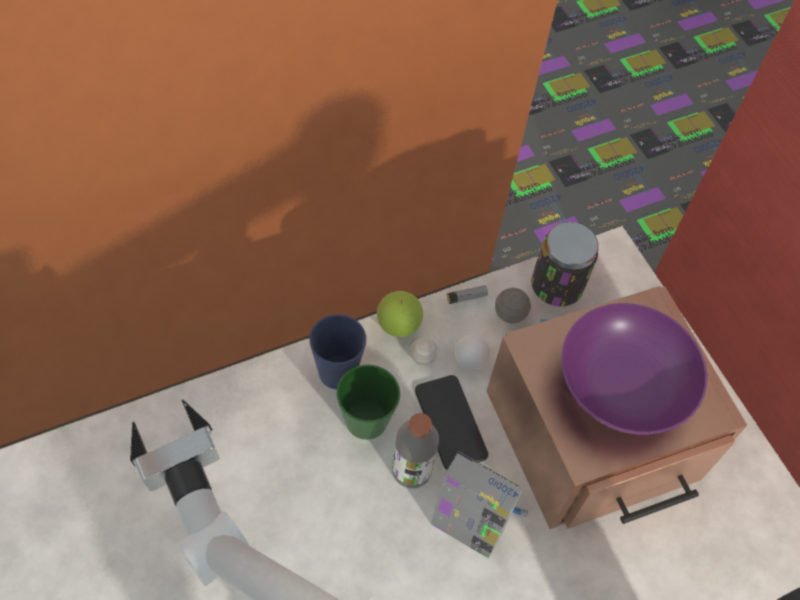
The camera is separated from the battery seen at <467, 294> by 1.57 m.
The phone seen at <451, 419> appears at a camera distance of 1.47 m.
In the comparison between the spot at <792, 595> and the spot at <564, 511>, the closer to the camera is the spot at <792, 595>.
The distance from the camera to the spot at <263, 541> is 1.37 m.
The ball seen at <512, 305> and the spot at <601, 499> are 0.35 m apart.
